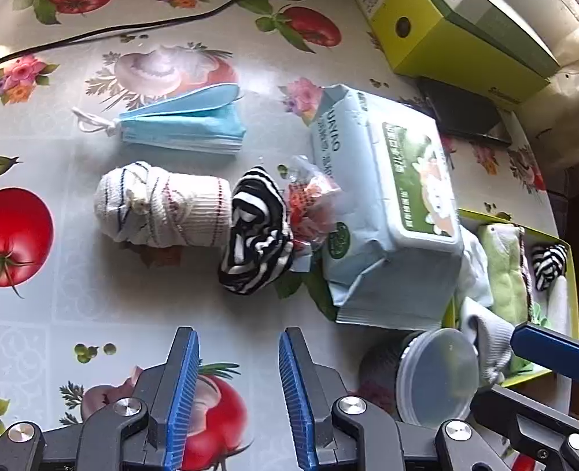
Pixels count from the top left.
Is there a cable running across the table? Yes, a thin dark cable runs along the top left.
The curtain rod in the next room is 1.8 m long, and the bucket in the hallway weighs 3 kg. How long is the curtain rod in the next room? 1.8 m
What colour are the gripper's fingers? Black
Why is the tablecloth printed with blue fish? It's printed with fruit and flowers, not fish.
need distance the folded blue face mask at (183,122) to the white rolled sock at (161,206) approx. 6.8 centimetres
